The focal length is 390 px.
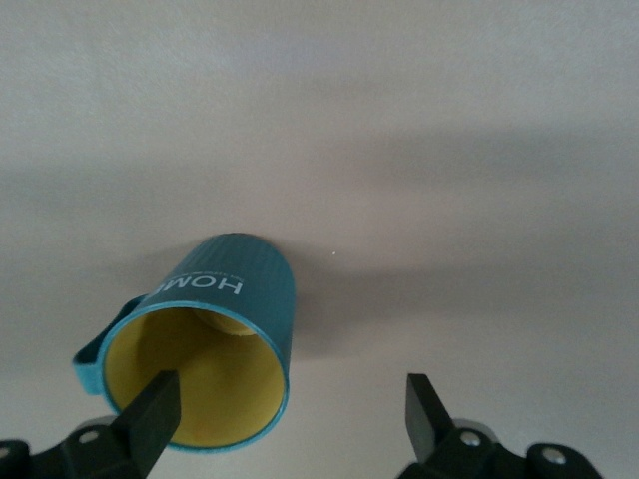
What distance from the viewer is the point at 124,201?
23.6 centimetres

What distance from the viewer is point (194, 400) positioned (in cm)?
21.3

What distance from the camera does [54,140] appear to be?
0.223m

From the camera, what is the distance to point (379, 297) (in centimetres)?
25.8

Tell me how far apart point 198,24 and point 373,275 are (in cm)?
17.7

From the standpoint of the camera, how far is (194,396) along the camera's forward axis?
21.5 centimetres

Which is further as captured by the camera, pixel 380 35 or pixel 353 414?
pixel 353 414

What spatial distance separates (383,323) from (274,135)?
144mm

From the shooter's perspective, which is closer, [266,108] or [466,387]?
[266,108]

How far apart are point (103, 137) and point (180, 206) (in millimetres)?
57

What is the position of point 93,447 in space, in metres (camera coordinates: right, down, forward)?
(-0.060, 0.054, 0.100)

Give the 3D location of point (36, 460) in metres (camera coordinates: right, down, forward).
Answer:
(-0.076, 0.059, 0.103)

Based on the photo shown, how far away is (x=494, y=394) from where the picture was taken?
0.286 metres

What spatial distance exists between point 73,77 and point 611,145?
30.9 cm

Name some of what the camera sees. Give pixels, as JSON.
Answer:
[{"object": "cup", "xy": [226, 320]}]

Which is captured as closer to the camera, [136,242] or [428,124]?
[428,124]

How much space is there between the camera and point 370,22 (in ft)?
0.663

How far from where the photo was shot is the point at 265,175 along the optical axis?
0.230 m
